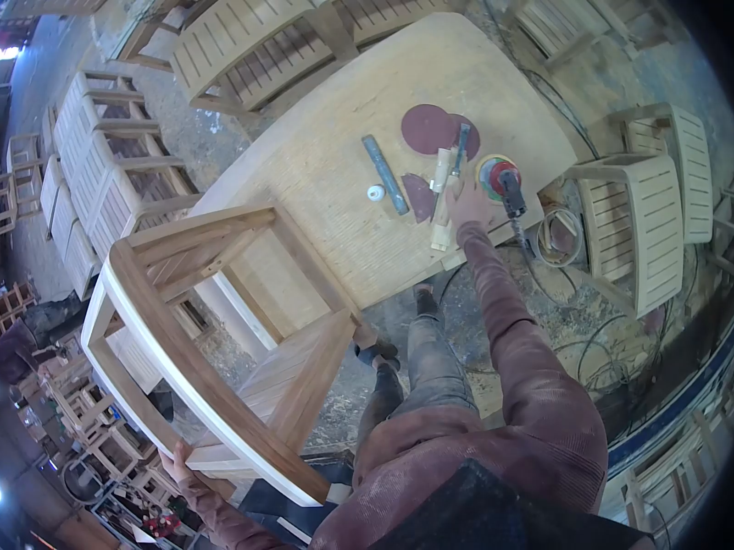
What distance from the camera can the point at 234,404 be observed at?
289 mm

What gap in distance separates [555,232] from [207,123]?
61.53 inches

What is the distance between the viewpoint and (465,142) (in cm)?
56.3

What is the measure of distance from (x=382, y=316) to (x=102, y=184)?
1399 mm

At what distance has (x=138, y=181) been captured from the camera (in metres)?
1.060

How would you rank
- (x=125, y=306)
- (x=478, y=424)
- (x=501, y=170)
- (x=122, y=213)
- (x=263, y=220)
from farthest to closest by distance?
(x=122, y=213) > (x=263, y=220) > (x=501, y=170) > (x=478, y=424) > (x=125, y=306)

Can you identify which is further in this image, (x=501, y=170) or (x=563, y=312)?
(x=563, y=312)

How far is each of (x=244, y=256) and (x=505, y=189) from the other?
0.707 m

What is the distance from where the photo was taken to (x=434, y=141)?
572 mm

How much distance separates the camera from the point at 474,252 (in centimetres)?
46.3

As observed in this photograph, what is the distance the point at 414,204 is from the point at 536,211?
318 mm

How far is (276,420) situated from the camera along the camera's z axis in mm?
338

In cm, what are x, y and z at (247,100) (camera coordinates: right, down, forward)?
(-45.6, -70.7, 89.9)

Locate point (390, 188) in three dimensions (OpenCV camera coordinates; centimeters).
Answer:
(5.4, -19.4, 61.5)

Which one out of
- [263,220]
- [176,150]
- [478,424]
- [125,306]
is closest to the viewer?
[125,306]

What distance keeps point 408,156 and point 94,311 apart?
0.681 metres

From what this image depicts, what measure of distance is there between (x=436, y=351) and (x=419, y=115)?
1.758 ft

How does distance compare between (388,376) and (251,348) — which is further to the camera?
(388,376)

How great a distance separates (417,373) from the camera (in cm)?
60.0

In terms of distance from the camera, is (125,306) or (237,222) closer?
(125,306)

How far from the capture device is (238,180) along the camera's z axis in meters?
0.695

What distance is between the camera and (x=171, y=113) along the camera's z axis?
106.5 centimetres

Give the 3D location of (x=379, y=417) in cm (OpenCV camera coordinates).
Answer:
(3.9, 34.8, 63.2)
